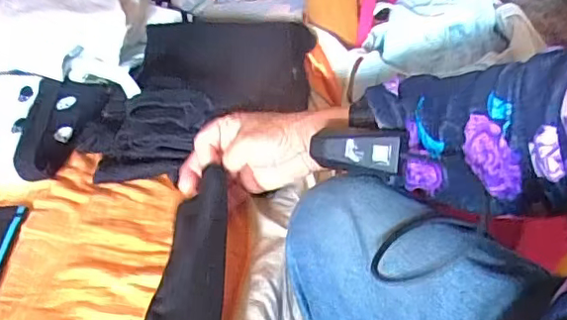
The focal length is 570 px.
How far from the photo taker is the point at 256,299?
47.6 centimetres

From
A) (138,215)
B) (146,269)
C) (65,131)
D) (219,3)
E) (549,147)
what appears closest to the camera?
(549,147)

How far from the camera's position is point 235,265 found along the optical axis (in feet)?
1.71

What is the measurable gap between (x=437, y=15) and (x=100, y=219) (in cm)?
46.6

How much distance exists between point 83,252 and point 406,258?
0.30m

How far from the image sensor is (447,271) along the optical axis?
0.41m

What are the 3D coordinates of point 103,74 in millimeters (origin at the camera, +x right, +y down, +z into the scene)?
(-235, -111, 731)

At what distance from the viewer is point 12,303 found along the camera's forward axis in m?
0.48

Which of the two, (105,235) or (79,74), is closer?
(105,235)

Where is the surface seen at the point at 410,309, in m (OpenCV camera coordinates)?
(0.089, 0.105, 0.405)

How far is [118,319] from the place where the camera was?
46.7 centimetres

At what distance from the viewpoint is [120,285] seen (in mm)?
492

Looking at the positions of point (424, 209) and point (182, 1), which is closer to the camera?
point (424, 209)

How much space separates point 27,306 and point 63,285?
3.4 cm

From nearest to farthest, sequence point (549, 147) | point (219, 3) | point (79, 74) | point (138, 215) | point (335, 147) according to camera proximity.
point (549, 147) → point (335, 147) → point (138, 215) → point (79, 74) → point (219, 3)

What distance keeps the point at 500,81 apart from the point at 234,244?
0.28m

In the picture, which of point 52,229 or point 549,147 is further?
point 52,229

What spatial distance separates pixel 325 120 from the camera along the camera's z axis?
1.618ft

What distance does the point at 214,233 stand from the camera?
0.47 metres

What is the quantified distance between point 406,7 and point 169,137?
36.4cm

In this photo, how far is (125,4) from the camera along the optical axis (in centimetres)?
78.3

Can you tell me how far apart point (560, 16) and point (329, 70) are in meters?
0.92

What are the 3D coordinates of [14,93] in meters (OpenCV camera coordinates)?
(-0.335, -0.083, 0.691)
